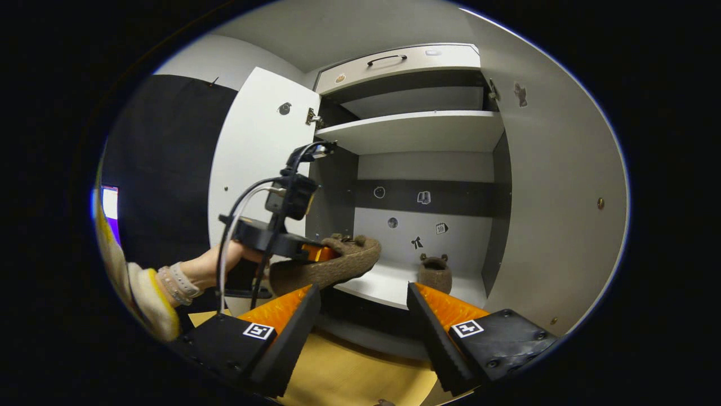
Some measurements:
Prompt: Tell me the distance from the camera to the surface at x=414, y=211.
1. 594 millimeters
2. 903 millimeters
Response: 1

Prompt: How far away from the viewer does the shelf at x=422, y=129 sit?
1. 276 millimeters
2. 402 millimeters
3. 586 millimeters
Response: 2

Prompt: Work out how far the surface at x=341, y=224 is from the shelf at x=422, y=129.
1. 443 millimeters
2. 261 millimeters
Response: 1

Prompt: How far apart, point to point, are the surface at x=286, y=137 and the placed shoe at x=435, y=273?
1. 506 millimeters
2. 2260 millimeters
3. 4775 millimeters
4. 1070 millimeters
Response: 1

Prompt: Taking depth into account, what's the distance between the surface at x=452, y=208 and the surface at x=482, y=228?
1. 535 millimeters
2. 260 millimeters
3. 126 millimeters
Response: 3

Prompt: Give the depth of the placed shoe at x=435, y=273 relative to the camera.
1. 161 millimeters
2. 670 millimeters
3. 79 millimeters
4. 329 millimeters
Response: 4

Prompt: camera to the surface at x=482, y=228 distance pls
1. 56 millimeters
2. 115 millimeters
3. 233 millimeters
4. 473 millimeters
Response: 4

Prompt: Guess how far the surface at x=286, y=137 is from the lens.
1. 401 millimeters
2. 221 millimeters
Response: 1

